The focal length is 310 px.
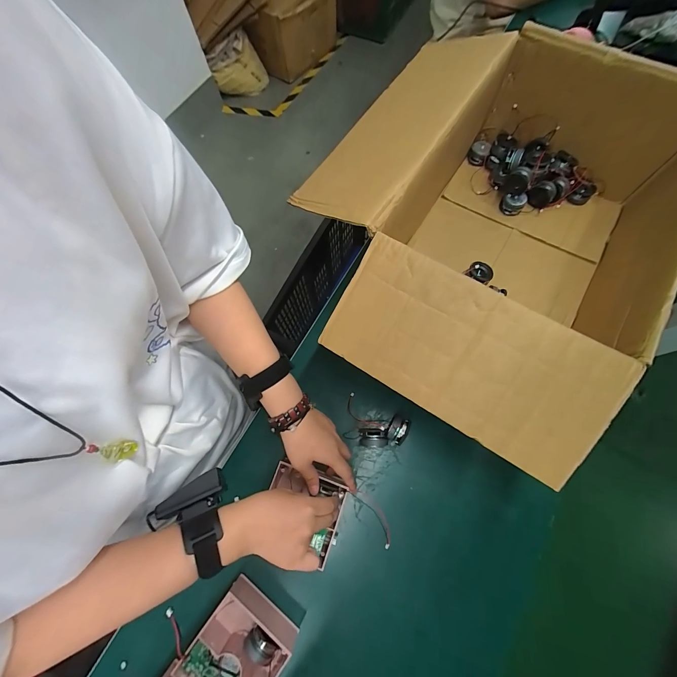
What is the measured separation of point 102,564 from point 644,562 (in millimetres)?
729

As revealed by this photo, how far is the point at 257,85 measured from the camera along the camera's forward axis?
1727 mm

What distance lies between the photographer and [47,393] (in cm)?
18.0

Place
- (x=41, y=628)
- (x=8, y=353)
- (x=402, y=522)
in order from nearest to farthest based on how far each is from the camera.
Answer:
1. (x=8, y=353)
2. (x=41, y=628)
3. (x=402, y=522)

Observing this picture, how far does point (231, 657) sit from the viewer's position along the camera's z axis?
14.13 inches

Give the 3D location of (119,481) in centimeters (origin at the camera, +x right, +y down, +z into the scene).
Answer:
(-17.3, 11.3, 24.6)

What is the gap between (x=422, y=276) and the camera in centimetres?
34.0

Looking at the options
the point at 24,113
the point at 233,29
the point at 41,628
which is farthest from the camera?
the point at 233,29

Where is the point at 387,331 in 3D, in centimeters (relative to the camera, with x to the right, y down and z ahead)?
(5.6, -0.8, 35.2)

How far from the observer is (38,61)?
0.431ft

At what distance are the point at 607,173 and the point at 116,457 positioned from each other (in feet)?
2.66

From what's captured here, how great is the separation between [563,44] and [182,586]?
0.80 m

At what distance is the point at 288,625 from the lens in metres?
0.40

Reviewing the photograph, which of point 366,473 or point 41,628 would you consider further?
point 366,473

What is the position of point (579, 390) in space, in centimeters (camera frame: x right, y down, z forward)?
(23.0, 4.9, 29.6)

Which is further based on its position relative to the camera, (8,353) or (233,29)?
(233,29)

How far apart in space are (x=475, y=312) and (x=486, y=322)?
14 millimetres

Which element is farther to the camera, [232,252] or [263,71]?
[263,71]

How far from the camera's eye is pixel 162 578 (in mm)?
281

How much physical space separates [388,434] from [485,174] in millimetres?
509

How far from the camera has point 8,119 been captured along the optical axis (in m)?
0.13

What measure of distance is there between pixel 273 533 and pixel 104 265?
293 mm

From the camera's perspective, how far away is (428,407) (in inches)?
13.49
